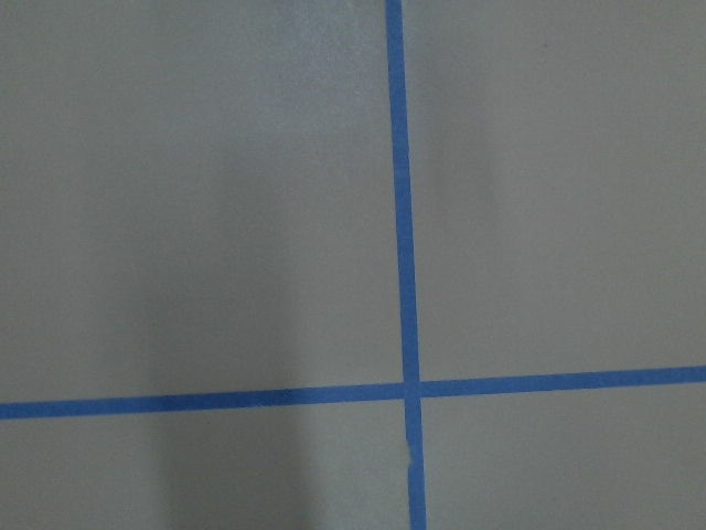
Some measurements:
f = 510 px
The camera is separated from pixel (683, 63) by 31.3 centimetres.
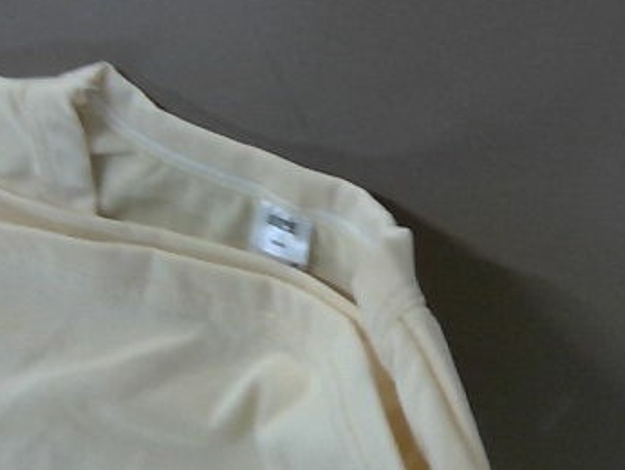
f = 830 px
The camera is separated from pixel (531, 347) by 25.7 centimetres.
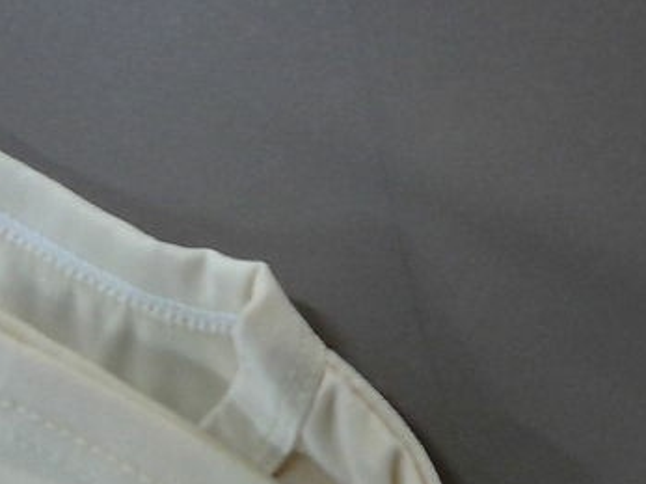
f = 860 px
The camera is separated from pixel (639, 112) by 16.1 centimetres.
